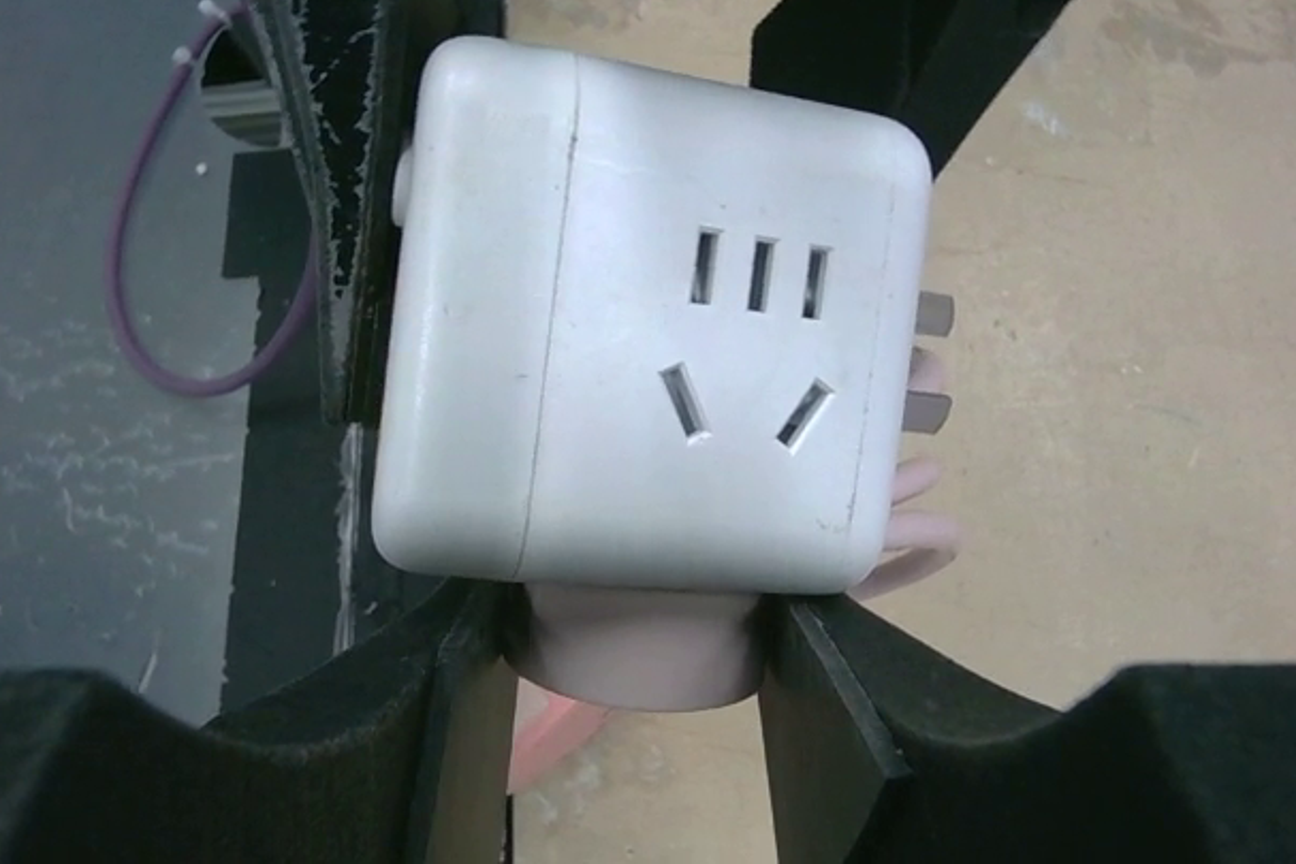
| lens-to-plug seen at (662, 222) distance | 4 inches |
| width across the plug seen at (662, 222) | 2 inches |
